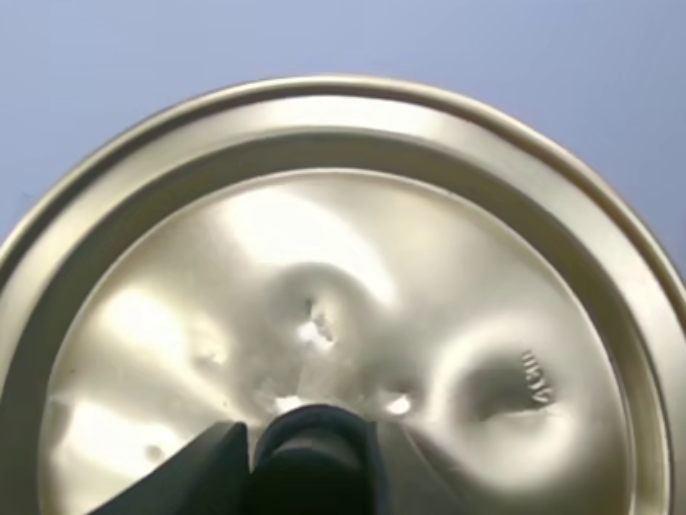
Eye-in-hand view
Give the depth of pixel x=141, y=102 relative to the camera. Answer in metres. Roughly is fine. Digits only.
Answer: 0.33
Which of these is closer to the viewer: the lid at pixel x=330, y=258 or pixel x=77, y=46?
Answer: lid at pixel x=330, y=258
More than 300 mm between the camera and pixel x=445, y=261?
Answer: no
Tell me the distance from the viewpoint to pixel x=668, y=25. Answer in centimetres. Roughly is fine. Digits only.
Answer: 41
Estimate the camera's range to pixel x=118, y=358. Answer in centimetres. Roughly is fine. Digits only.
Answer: 16
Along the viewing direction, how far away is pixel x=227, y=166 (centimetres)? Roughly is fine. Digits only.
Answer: 16
